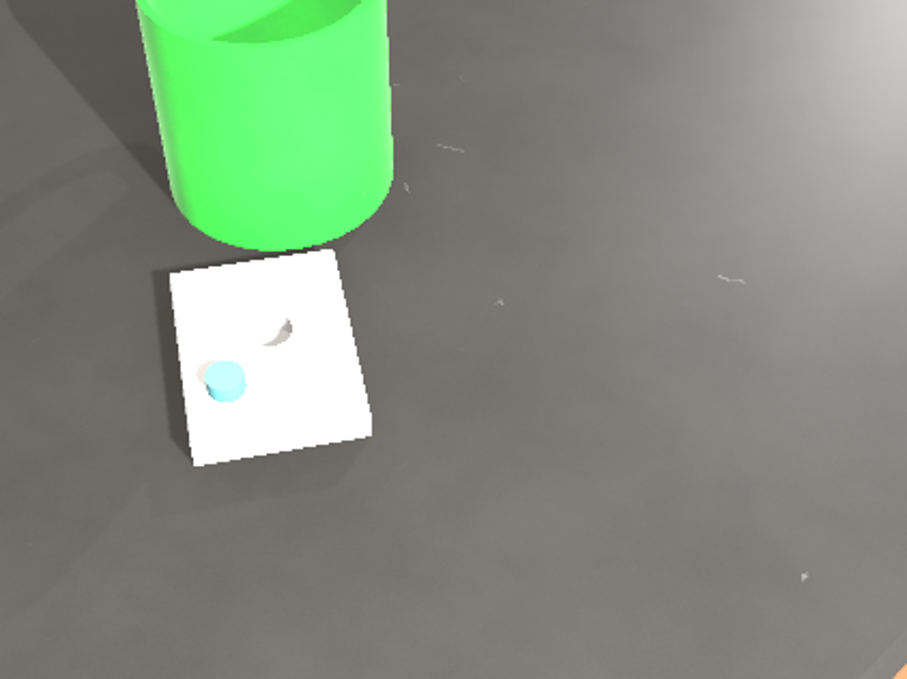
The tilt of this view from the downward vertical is 41 deg.
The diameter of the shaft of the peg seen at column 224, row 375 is 0.5 inches.
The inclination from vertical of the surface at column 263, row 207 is 0 deg.
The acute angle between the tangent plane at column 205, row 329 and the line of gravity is 90 deg.
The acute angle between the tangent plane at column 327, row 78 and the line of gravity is 0 deg.
